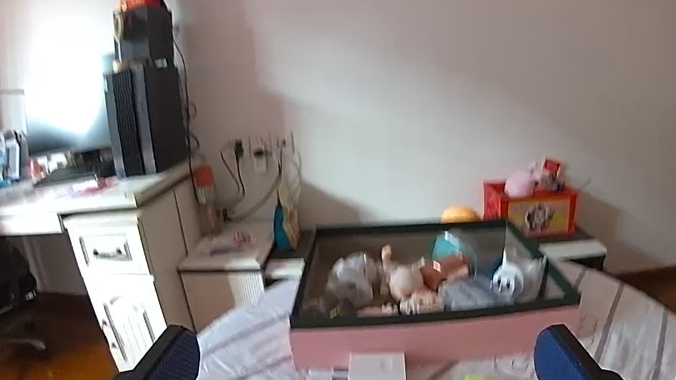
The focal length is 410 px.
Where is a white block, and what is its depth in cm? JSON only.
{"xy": [371, 373], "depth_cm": 32.9}
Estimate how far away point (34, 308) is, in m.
1.65
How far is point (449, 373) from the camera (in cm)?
34.7
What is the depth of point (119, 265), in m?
1.07
